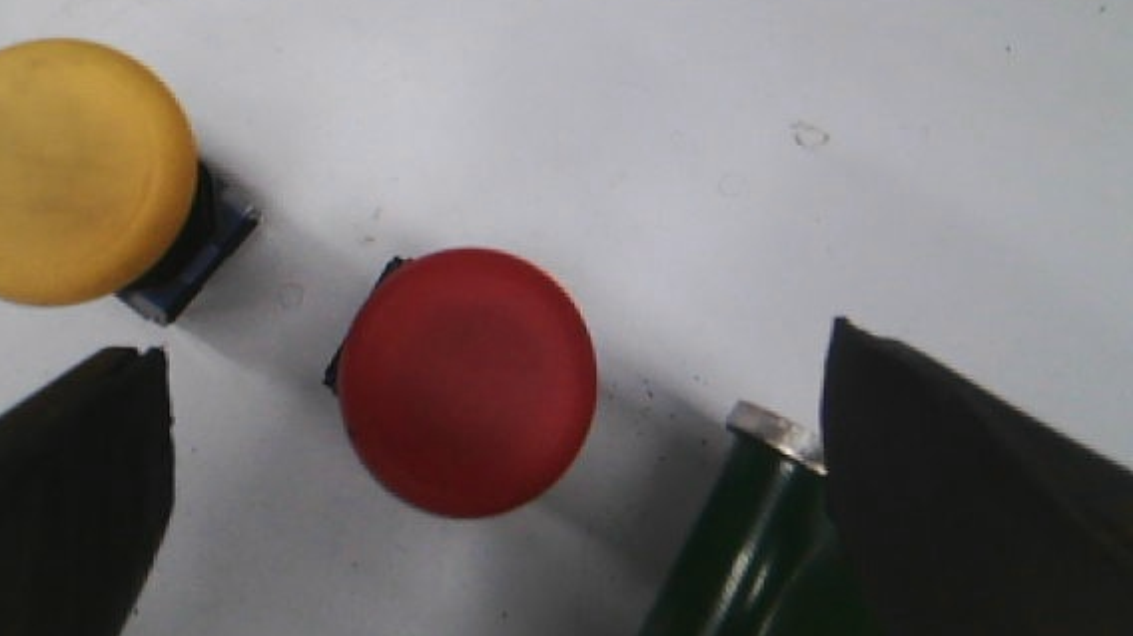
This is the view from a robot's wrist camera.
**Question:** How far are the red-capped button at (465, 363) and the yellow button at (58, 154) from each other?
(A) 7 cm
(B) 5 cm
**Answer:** (A) 7 cm

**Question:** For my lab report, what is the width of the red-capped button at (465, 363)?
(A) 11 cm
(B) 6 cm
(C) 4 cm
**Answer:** (C) 4 cm

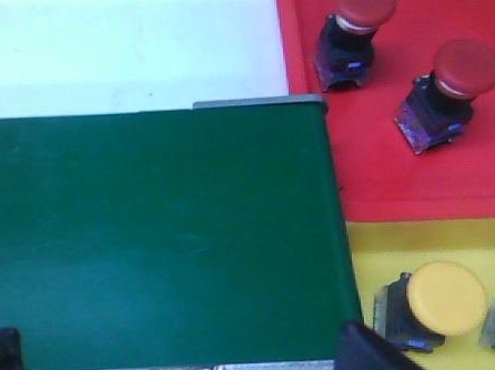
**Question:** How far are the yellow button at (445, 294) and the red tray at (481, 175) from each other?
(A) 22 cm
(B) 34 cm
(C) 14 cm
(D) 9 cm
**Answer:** (C) 14 cm

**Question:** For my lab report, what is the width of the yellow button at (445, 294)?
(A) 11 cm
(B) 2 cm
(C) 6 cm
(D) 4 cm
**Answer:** (D) 4 cm

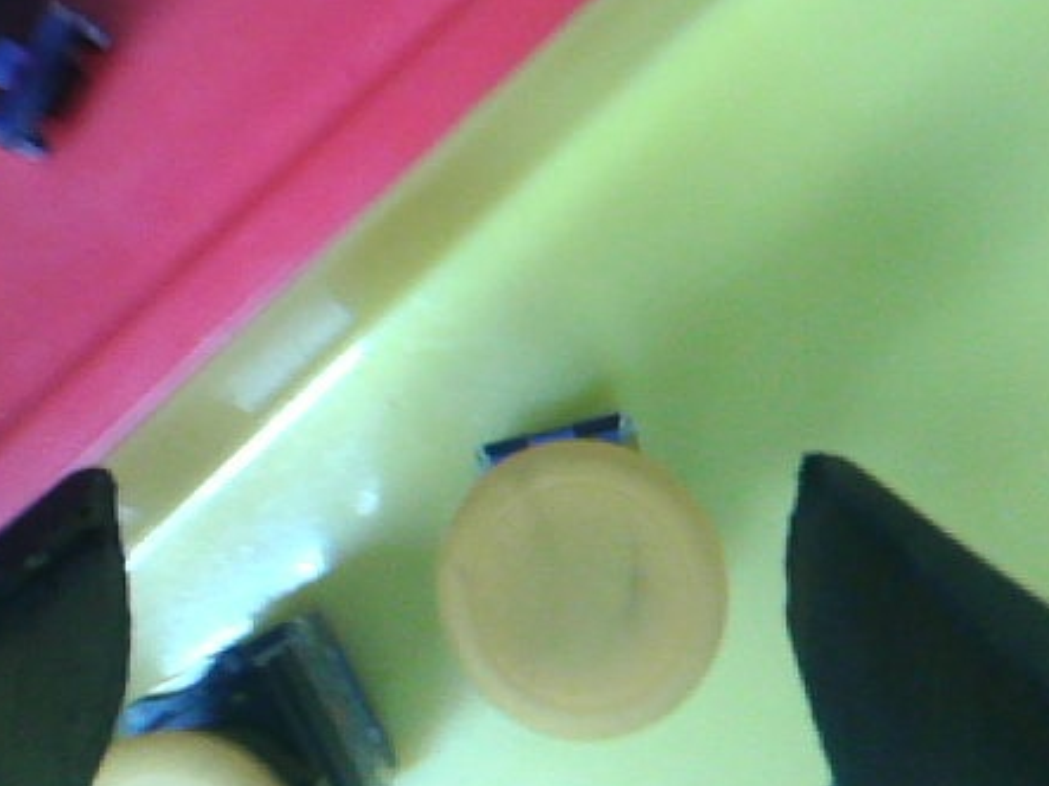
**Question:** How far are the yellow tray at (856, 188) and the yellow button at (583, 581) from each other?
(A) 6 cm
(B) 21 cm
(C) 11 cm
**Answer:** (C) 11 cm

